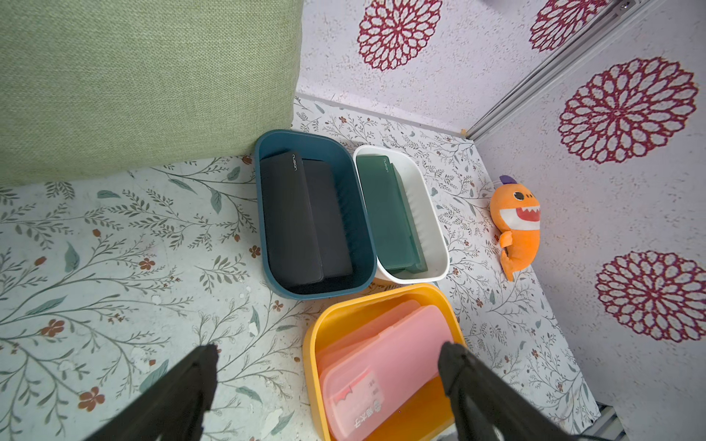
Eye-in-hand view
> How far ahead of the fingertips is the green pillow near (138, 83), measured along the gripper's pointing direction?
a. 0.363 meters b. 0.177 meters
b
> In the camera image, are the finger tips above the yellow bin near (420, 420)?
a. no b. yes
b
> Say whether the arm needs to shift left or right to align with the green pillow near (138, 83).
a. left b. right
a
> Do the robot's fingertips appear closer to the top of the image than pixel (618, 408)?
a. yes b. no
a
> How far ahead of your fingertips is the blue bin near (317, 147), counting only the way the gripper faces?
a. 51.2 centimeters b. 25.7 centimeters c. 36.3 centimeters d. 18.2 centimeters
c
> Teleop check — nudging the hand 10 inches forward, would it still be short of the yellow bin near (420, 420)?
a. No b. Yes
a
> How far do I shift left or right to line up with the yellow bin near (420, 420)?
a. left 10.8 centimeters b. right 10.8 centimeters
b
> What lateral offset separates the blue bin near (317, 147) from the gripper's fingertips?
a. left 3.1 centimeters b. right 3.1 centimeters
a
